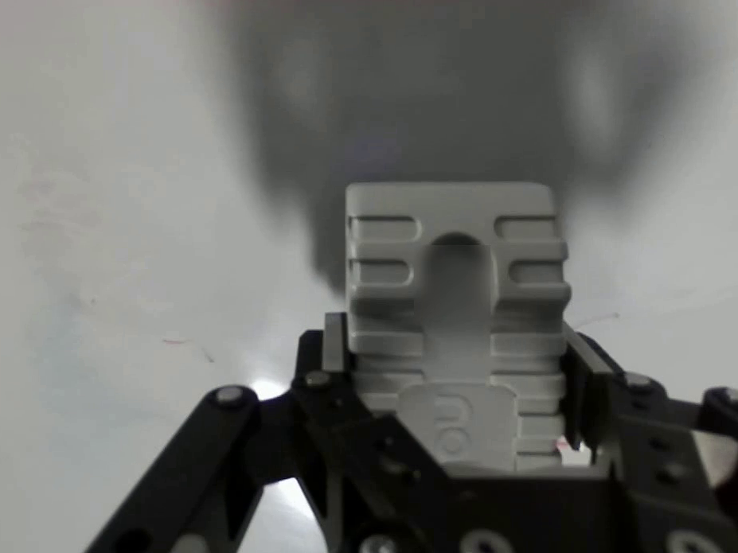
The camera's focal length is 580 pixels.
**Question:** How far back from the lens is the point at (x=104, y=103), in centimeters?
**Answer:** Estimated at 17.2 centimeters.

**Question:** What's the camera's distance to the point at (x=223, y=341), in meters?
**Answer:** Around 0.201 meters.

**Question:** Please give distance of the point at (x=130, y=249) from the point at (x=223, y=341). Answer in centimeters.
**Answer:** I'd say 4.4 centimeters.

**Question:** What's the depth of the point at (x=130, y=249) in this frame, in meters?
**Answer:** 0.188 meters from the camera.

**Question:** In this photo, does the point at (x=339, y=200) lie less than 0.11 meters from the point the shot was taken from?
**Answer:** No.

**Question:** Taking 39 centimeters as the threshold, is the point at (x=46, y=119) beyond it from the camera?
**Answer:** No.

